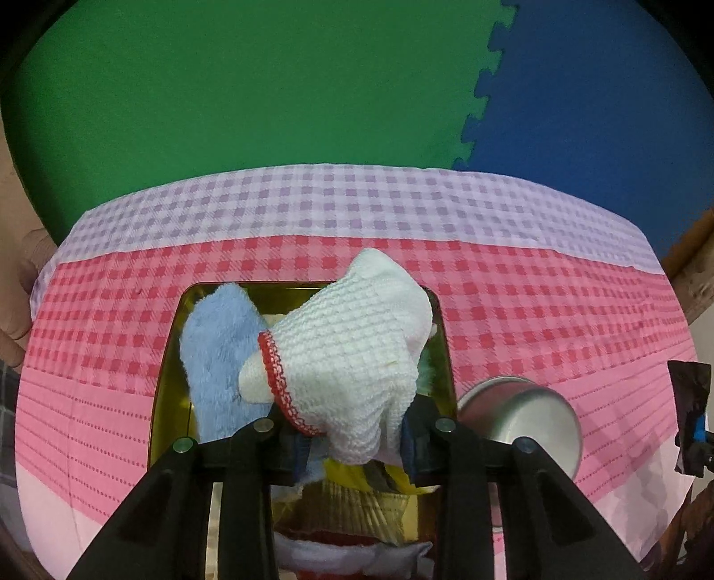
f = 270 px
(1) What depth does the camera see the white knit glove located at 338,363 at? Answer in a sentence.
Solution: Seen from the camera, the white knit glove located at 338,363 lies at a depth of 81 millimetres.
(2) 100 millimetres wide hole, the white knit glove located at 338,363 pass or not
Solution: yes
